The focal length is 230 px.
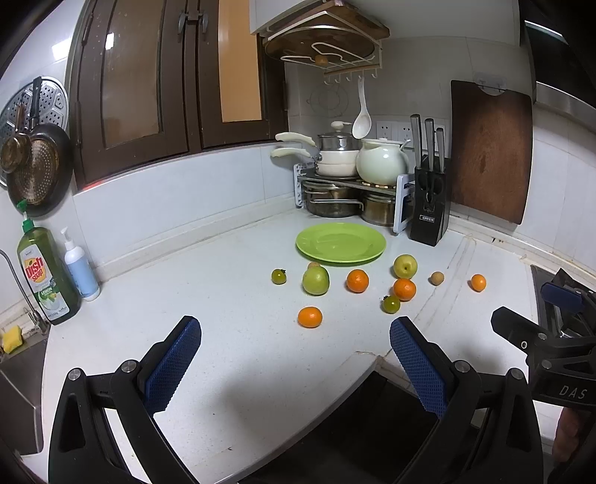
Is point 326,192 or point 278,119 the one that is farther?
point 278,119

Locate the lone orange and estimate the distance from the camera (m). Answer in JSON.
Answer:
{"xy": [310, 317], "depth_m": 0.324}

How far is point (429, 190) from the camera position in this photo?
18.93 inches

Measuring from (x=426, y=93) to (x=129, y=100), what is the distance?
89.5 centimetres

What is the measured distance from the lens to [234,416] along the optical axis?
0.205 metres

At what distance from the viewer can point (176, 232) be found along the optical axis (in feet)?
1.946

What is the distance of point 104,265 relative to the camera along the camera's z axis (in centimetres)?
45.6

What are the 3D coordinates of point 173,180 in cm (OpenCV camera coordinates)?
(-33.5, -19.6, 54.0)

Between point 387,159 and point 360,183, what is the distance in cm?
12.4

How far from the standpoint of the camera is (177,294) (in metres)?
0.416

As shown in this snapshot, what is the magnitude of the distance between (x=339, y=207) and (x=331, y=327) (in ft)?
1.588

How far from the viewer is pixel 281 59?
48.8cm

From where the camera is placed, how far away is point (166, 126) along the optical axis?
518mm

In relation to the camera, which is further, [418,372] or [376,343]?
[376,343]

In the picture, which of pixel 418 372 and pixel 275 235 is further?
pixel 275 235

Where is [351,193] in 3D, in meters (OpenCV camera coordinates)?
(0.181, -0.190, 0.712)

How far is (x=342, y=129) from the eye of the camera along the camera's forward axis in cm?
68.5

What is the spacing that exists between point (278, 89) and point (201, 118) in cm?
33.3
